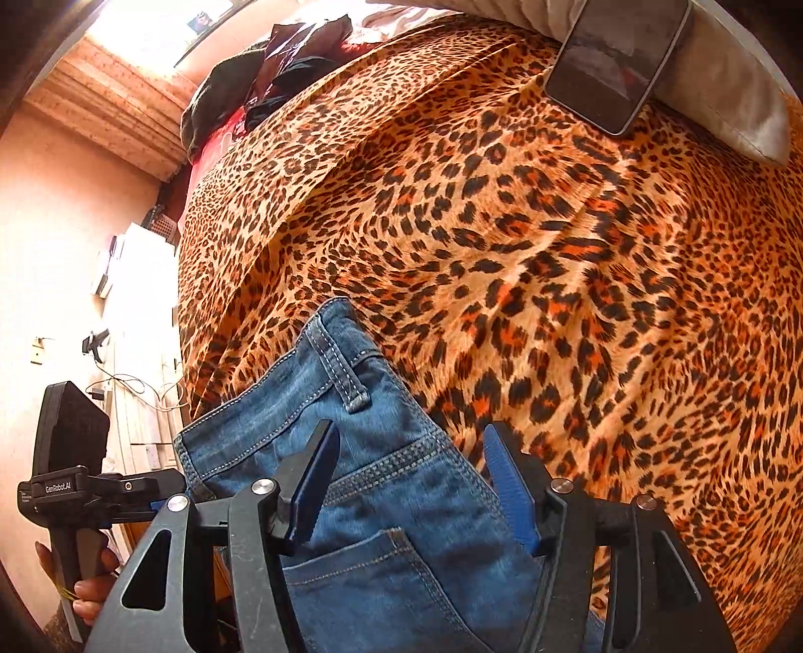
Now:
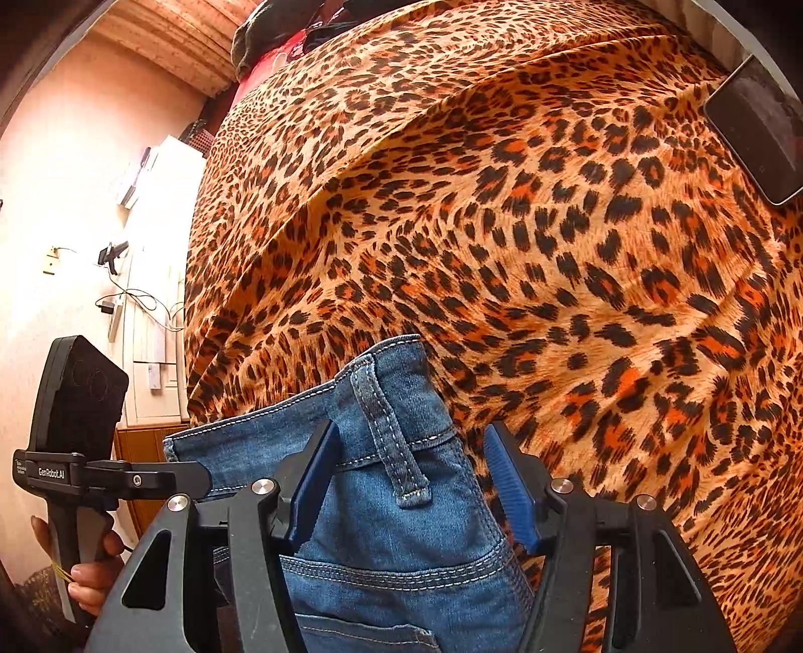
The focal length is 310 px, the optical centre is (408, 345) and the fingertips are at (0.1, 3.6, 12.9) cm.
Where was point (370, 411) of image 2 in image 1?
[320, 348]
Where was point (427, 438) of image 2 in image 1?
[359, 353]
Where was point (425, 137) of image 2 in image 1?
[339, 182]
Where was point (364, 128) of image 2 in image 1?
[299, 185]
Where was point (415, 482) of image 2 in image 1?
[356, 390]
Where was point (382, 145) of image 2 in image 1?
[311, 194]
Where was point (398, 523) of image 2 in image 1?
[350, 423]
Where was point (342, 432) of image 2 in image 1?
[303, 380]
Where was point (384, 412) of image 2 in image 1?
[329, 345]
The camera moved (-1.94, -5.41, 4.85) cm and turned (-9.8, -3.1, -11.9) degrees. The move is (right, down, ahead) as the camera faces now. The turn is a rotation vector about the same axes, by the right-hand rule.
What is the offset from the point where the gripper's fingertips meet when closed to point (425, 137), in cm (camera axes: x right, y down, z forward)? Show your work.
Same point in image 1: (339, 182)
Lens distortion: too large to triangulate
Depth ~ 13.5 cm
Right of the camera ~ 0.9 cm
Down from the camera ~ -10.8 cm
Offset = (right, down, depth) - fingertips = (0.9, -10.8, 13.5) - (0.1, 3.6, 12.9) = (0.8, -14.4, 0.6) cm
Between the fingers? no
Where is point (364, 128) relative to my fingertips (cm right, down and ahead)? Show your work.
Same point in image 1: (299, 185)
Lens distortion: too large to triangulate
Depth ~ 15.2 cm
Right of the camera ~ -2.7 cm
Down from the camera ~ -13.1 cm
Offset = (right, down, depth) - fingertips = (-2.7, -13.1, 15.2) - (0.1, 3.6, 12.9) = (-2.8, -16.7, 2.3) cm
Between the fingers? no
